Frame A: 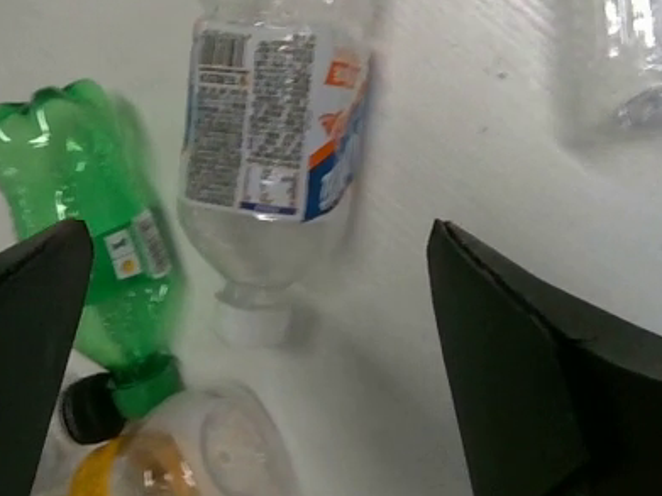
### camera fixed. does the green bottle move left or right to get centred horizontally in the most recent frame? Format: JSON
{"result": "right"}

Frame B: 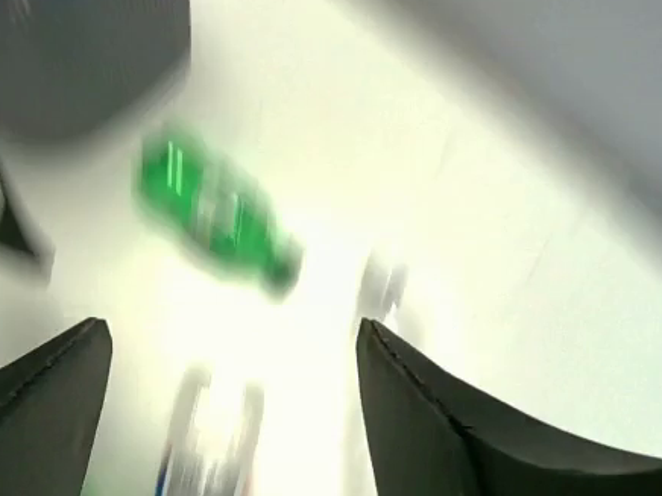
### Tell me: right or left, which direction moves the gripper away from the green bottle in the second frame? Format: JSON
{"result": "right"}

